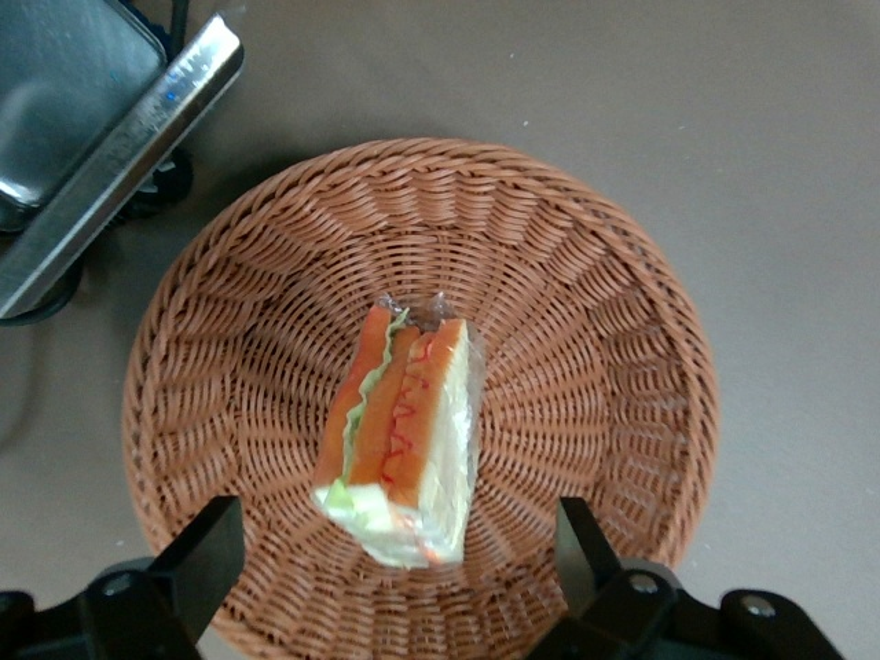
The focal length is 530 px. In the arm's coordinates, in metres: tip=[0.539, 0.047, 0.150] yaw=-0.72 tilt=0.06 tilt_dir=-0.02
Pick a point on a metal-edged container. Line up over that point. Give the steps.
Metal-edged container: at (110, 151)
Where the gripper would land: (405, 487)
Gap right in the image ≈ -0.115 m
Gap up in the image ≈ 0.120 m
Image right, in the arm's axes = (cos(yaw), sin(yaw)) = (cos(-0.72), sin(-0.72)) = (0.752, -0.659)
Image up, in the arm's axes = (-sin(yaw), cos(yaw)) = (0.659, 0.752)
Move = gap right · image right + gap up · image up = -0.115 · (0.752, -0.659) + 0.120 · (0.659, 0.752) = (-0.007, 0.166) m
Goal = tip + move = (0.539, 0.047) + (-0.007, 0.166) = (0.532, 0.213) m
Length of the move = √((-0.007)² + 0.166²) = 0.166 m
Lined up to begin with (within 0.02 m)? 0.166 ≥ 0.02, so no
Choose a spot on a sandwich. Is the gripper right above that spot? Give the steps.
Sandwich: at (399, 433)
Where the gripper would land: (405, 487)
Gap right in the image ≈ -0.002 m
Gap up in the image ≈ 0.011 m
Image right, in the arm's axes = (cos(yaw), sin(yaw)) = (cos(-0.72), sin(-0.72)) = (0.752, -0.659)
Image up, in the arm's axes = (-sin(yaw), cos(yaw)) = (0.659, 0.752)
Move = gap right · image right + gap up · image up = -0.002 · (0.752, -0.659) + 0.011 · (0.659, 0.752) = (0.006, 0.010) m
Goal = tip + move = (0.539, 0.047) + (0.006, 0.010) = (0.545, 0.057) m
Length of the move = √(0.006² + 0.010²) = 0.012 m
Lined up (within 0.02 m)? 0.012 < 0.02, so yes
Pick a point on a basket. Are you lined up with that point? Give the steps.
Basket: at (578, 275)
Where the gripper would land: (405, 487)
Gap right in the image ≈ 0.091 m
Gap up in the image ≈ 0.068 m
Image right, in the arm's axes = (cos(yaw), sin(yaw)) = (cos(-0.72), sin(-0.72)) = (0.752, -0.659)
Image up, in the arm's axes = (-sin(yaw), cos(yaw)) = (0.659, 0.752)
Move = gap right · image right + gap up · image up = 0.091 · (0.752, -0.659) + 0.068 · (0.659, 0.752) = (0.113, -0.009) m
Goal = tip + move = (0.539, 0.047) + (0.113, -0.009) = (0.652, 0.038) m
Length of the move = √(0.113² + (-0.009)²) = 0.113 m
Lined up (within 0.02 m)? 0.113 ≥ 0.02, so no
